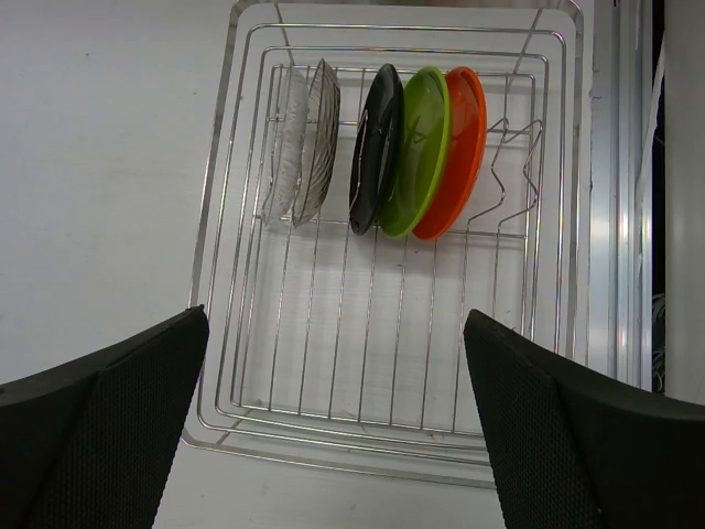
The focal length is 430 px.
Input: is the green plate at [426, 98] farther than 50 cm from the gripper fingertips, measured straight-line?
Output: No
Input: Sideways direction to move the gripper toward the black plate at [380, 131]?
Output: Right
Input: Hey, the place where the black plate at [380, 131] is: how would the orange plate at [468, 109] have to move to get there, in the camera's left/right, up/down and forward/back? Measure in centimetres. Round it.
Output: Left: 7 cm / down: 1 cm / forward: 2 cm
